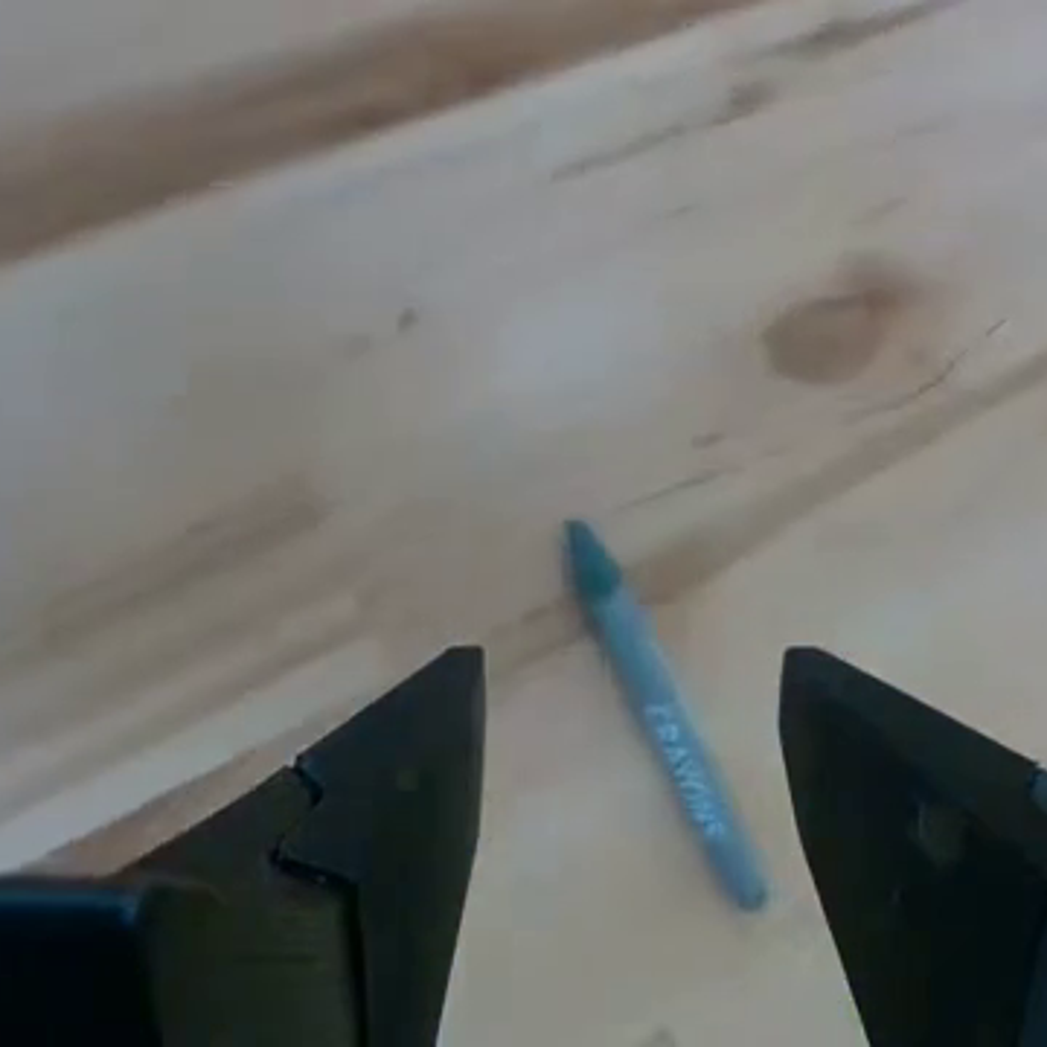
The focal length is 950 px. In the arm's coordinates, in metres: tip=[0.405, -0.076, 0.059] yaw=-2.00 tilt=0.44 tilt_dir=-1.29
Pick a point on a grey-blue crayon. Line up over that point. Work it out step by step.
Grey-blue crayon: pixel (620, 623)
Where the gripper would land: (498, 612)
Error right in the picture ≈ 0.023 m
Error up in the picture ≈ -0.003 m
Picture right, in the arm's axes = (cos(yaw), sin(yaw)) = (cos(-2.00), sin(-2.00)) = (-0.416, -0.909)
Picture up, in the arm's axes = (-sin(yaw), cos(yaw)) = (0.909, -0.416)
Move = error right * picture right + error up * picture up = 0.023 * (-0.416, -0.909) + (-0.003) * (0.909, -0.416) = (-0.012, -0.020) m
Target = tip + move = (0.405, -0.076) + (-0.012, -0.020) = (0.393, -0.096) m
Distance to move = sqrt((-0.012)^2 + (-0.020)^2) = 0.023 m
Lined up to begin with (within 0.02 m)? 0.023 >= 0.02, so no
